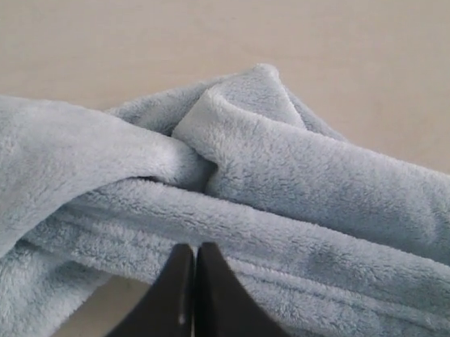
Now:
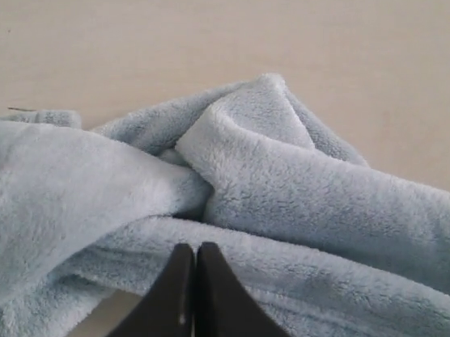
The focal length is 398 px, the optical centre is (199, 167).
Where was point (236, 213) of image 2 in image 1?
[238, 192]
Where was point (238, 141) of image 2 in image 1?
[237, 121]
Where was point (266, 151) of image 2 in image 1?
[266, 130]
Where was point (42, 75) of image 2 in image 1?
[35, 67]
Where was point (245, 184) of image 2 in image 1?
[247, 163]
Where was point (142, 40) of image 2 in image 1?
[136, 30]
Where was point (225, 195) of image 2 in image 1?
[226, 174]
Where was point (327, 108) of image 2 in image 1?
[320, 95]
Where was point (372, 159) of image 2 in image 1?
[366, 143]
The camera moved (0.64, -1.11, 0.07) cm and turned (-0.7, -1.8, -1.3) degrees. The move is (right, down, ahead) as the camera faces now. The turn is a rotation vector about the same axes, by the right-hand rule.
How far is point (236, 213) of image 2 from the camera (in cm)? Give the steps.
Match in image 1: (238, 192)
Lens distortion: small
With the camera's turn undone = (238, 192) rotated by (0.7, 1.8, 1.3) degrees = (250, 188)
Shift in y = 188 - 213 = -25 px
Pixels from centre = 188 - 167 = 21 px
Depth = (focal length · move down - pixels from centre · move ahead) / shift = (398 · (-1.11) - 21 · 0.07) / (-25) = (-441.78 - 1.47) / (-25) = -443.25 / (-25) = 17.7 cm
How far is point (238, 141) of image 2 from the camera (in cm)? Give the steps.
Match in image 1: (237, 121)
Lens distortion: small
With the camera's turn undone = (237, 121) rotated by (0.7, 1.8, 1.3) degrees = (251, 117)
Shift in y = 117 - 141 = -24 px
Pixels from centre = 117 - 167 = -50 px
Depth = (focal length · move down - pixels from centre · move ahead) / shift = (398 · (-1.11) - (-50) · 0.07) / (-24) = (-441.78 - (-3.5)) / (-24) = -438.28 / (-24) = 18.3 cm
